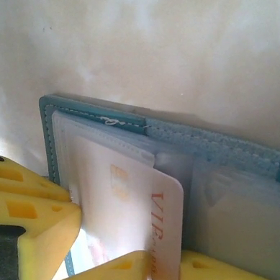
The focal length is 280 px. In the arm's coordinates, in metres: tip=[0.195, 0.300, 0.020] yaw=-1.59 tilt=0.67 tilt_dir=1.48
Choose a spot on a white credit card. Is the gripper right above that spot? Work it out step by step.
White credit card: at (140, 197)
Spot straight below the gripper: (163, 264)
Error right in the picture ~ -0.008 m
Error up in the picture ~ 0.023 m
Picture right, in the arm's axes = (cos(yaw), sin(yaw)) = (cos(-1.59), sin(-1.59)) = (-0.019, -1.000)
Picture up, in the arm's axes = (-sin(yaw), cos(yaw)) = (1.000, -0.019)
Move = error right * picture right + error up * picture up = -0.008 * (-0.019, -1.000) + 0.023 * (1.000, -0.019) = (0.023, 0.008) m
New position = tip + move = (0.195, 0.300) + (0.023, 0.008) = (0.218, 0.308) m
Length of the move = sqrt(0.023**2 + 0.008**2) = 0.024 m
Lined up (within 0.02 m)? 0.024 >= 0.02, so no
